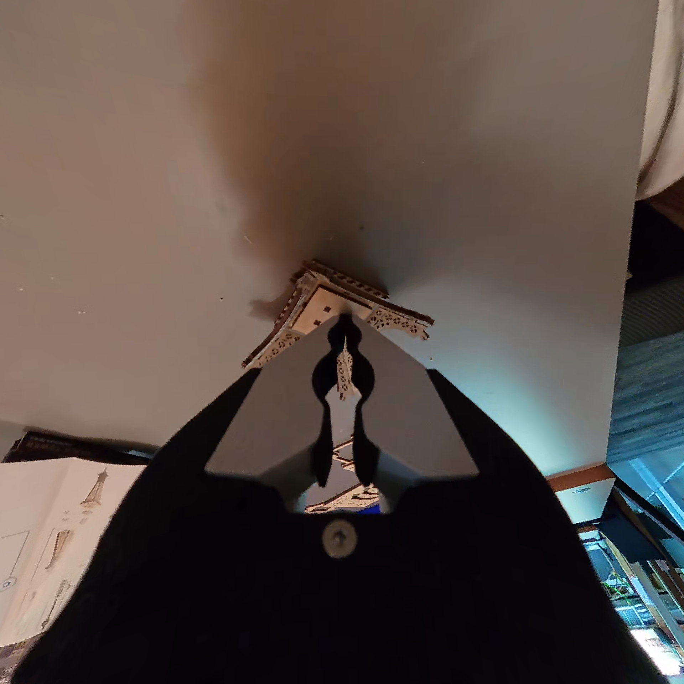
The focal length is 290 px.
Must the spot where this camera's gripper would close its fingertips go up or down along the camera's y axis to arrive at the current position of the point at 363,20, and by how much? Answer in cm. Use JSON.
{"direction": "up", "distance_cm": 7.7}

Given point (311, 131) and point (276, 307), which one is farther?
point (276, 307)

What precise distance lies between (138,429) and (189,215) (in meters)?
0.196

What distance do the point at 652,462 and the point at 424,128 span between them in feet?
19.732

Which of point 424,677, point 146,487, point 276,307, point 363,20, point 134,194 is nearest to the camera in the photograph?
point 424,677

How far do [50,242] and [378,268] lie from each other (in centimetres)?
13.9

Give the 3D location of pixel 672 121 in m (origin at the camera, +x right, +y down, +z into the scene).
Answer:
(0.134, -0.089, 0.116)

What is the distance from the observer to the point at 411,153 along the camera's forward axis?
0.109 m

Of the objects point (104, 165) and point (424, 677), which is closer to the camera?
point (424, 677)

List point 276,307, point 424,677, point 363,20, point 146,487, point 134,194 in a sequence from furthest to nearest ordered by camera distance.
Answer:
point 276,307
point 134,194
point 363,20
point 146,487
point 424,677

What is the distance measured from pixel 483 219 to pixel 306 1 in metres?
0.101

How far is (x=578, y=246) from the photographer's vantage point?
15.3 cm

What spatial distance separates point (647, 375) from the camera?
79.04 inches

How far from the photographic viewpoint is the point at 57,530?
0.738ft

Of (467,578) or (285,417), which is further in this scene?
(285,417)

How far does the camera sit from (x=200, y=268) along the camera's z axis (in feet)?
0.436

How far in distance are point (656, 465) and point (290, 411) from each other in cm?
610.6

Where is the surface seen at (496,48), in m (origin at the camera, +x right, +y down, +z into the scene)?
(0.049, -0.092, 0.090)

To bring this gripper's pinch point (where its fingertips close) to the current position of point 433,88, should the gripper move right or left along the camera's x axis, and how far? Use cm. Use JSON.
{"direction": "right", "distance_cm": 3.1}

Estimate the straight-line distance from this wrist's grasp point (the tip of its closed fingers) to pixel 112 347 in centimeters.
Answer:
13.1

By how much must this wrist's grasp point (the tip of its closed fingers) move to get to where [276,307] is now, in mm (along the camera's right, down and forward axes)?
(-36, -4, 4)

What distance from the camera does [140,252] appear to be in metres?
0.123

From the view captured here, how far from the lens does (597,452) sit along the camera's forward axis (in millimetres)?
486

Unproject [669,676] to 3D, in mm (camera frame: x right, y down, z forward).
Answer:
(4252, 4335, 3721)

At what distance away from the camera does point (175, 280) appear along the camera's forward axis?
13.6cm

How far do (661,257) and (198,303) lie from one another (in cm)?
39.4

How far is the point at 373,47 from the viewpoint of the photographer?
8.6cm
